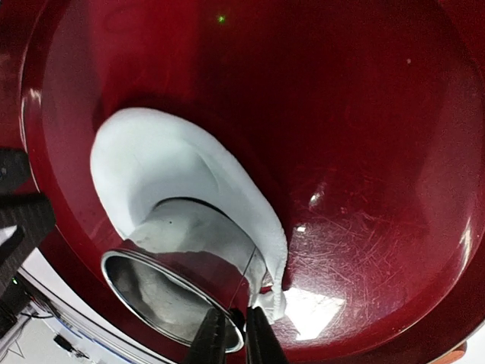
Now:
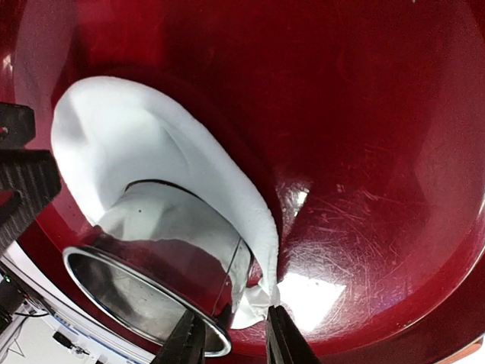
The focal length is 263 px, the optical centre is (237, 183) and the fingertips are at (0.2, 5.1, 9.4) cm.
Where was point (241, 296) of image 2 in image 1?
[257, 299]
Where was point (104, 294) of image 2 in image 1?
[132, 296]
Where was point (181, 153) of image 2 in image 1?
[212, 177]
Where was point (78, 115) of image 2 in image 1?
[121, 139]
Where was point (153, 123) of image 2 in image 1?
[190, 152]
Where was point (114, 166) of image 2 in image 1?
[149, 185]
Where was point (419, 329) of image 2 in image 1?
[411, 334]
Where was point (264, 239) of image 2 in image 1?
[276, 253]
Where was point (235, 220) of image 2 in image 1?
[253, 235]
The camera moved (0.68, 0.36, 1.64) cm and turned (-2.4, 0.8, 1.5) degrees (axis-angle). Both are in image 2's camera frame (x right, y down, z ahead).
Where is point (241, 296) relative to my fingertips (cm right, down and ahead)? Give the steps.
Match in image 1: (257, 299)
Lens distortion: small
Corrected for the turn = (257, 299) rotated by (2.4, -0.8, -1.5) degrees = (256, 285)
Shift in x = 256 − 241 = 15 px
Pixels from centre = 256 − 237 = 19 px
Depth = (focal length × move right − pixels from centre × move ahead) / shift = (263 × 0.68 − 19 × 1.64) / 15 = (178.84 − 31.16) / 15 = 147.68 / 15 = 9.8 cm
Right of the camera ≈ 0.2 cm
Down from the camera ≈ 4.5 cm
Offset = (right, down, depth) − fingertips = (0.2, 4.5, 9.8) − (0.2, 5.1, 9.4) = (0.0, -0.6, 0.4) cm
Between the fingers? maybe
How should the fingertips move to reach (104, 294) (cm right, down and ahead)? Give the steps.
Match in image 1: (132, 296)
Lens distortion: too large to triangulate
Depth ≈ 10.0 cm
Right of the camera ≈ -6.0 cm
Down from the camera ≈ 4.9 cm
Offset = (right, down, depth) − fingertips = (-6.0, 4.9, 10.0) − (0.2, 5.1, 9.4) = (-6.2, -0.2, 0.6) cm
Between the fingers? no
